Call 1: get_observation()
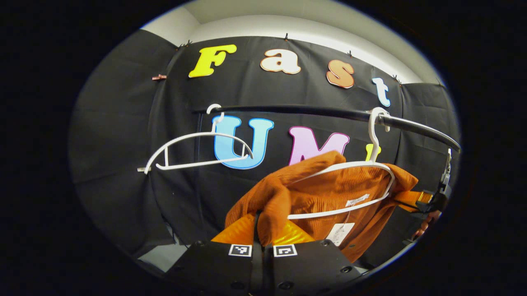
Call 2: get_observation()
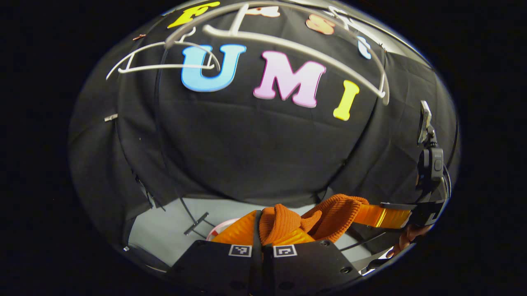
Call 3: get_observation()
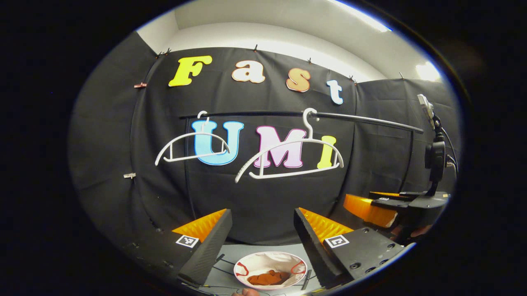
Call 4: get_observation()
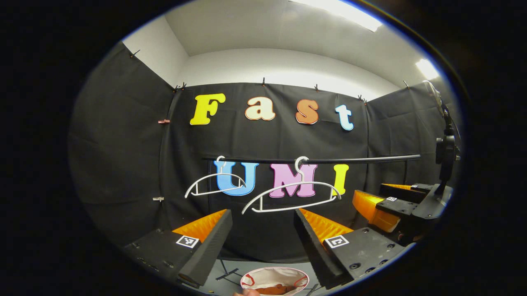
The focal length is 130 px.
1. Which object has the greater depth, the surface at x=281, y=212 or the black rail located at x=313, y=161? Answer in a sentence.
In terms of distance to the camera, between the surface at x=281, y=212 and the black rail located at x=313, y=161 the larger belongs to the surface at x=281, y=212.
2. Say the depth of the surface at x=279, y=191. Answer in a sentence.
From the viewpoint of this photo, the surface at x=279, y=191 is 85.2cm away.
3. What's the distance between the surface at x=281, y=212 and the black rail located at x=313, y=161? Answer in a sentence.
The distance of the surface at x=281, y=212 from the black rail located at x=313, y=161 is about 65.1cm.
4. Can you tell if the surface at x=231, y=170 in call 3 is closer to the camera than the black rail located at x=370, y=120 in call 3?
nope
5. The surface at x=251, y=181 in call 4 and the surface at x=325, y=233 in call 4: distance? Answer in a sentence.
The surface at x=251, y=181 in call 4 and the surface at x=325, y=233 in call 4 sit about 81.8cm from each other.
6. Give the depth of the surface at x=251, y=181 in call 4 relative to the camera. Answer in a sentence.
Relative to the camera, the surface at x=251, y=181 in call 4 sits at a depth of 87.1cm.
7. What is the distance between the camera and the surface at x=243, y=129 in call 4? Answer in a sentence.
The range from the camera to the surface at x=243, y=129 in call 4 is 94.2cm.
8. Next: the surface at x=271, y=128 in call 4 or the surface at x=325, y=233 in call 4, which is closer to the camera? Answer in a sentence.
Of the surface at x=271, y=128 in call 4 and the surface at x=325, y=233 in call 4, nearest the camera position is the surface at x=325, y=233 in call 4.
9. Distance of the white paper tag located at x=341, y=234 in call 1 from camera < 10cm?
nope
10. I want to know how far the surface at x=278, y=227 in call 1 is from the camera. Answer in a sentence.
The estimated depth of the surface at x=278, y=227 in call 1 from the camera is 9.1cm.
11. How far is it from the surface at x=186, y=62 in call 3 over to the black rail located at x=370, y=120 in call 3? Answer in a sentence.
The segment joining the surface at x=186, y=62 in call 3 and the black rail located at x=370, y=120 in call 3 has a length of 112.2cm.
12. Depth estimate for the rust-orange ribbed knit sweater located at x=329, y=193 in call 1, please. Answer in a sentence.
The depth of the rust-orange ribbed knit sweater located at x=329, y=193 in call 1 is 16.2cm.
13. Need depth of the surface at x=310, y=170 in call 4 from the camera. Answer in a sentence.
From where the picture was taken, the surface at x=310, y=170 in call 4 is about 87.1cm away.
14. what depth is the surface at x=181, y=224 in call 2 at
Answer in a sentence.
The surface at x=181, y=224 in call 2 sits 80.8cm from the camera.
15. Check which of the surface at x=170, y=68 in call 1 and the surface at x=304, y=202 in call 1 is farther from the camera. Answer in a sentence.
Comparing the surface at x=170, y=68 in call 1 with the surface at x=304, y=202 in call 1, the object at greater depth is the surface at x=170, y=68 in call 1.
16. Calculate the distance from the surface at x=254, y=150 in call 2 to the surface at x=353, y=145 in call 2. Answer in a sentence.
Measured in 3D, the distance from the surface at x=254, y=150 in call 2 to the surface at x=353, y=145 in call 2 is 72.8cm.
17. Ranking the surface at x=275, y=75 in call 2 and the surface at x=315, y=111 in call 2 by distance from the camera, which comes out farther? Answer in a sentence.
Comparing the surface at x=275, y=75 in call 2 with the surface at x=315, y=111 in call 2, the object at greater depth is the surface at x=315, y=111 in call 2.
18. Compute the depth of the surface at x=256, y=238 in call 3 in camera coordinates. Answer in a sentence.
In camera coordinates, the surface at x=256, y=238 in call 3 has a depth of 88.7cm.
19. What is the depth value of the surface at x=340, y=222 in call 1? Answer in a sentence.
In camera coordinates, the surface at x=340, y=222 in call 1 has a depth of 16.9cm.
